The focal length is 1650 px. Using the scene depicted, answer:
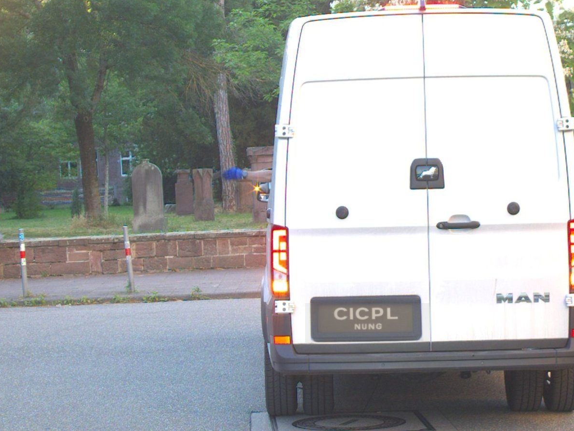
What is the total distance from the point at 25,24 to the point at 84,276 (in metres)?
25.8

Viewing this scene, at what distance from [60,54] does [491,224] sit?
33354 millimetres

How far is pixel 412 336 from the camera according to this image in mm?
9733

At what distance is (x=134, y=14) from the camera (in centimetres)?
4075

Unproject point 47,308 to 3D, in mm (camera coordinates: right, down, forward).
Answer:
(-3187, 1225, 21979)

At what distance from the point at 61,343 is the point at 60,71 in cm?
2617

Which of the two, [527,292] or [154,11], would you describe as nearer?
[527,292]

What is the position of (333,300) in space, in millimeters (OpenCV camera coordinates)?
(276, 498, 9720)

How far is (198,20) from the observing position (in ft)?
135

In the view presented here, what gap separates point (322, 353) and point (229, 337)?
267 inches

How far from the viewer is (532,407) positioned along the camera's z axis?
1077 centimetres

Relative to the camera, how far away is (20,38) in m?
42.9

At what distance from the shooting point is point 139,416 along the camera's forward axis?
35.7 feet

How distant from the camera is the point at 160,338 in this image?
16.6 metres

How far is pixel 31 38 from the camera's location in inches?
1662

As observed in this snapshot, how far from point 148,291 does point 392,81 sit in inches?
548

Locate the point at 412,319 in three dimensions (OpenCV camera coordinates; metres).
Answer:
(0.74, 0.60, 9.69)

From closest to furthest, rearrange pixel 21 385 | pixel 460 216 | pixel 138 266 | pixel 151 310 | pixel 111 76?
1. pixel 460 216
2. pixel 21 385
3. pixel 151 310
4. pixel 138 266
5. pixel 111 76

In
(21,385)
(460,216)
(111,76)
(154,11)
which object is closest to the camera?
(460,216)

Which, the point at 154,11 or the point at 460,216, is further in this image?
the point at 154,11

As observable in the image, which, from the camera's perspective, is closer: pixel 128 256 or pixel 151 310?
pixel 151 310

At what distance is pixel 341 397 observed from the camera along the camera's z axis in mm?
10685

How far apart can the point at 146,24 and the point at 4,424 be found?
30389 millimetres
